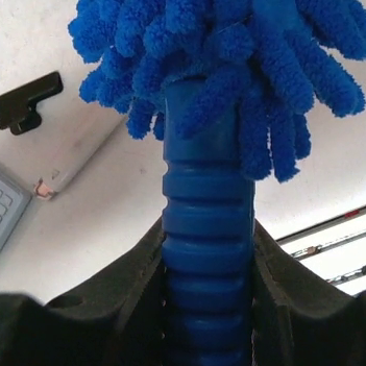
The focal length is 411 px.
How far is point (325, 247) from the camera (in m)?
0.347
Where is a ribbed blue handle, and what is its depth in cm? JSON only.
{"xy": [208, 186], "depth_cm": 10.7}
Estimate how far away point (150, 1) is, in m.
0.097
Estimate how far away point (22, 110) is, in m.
0.392
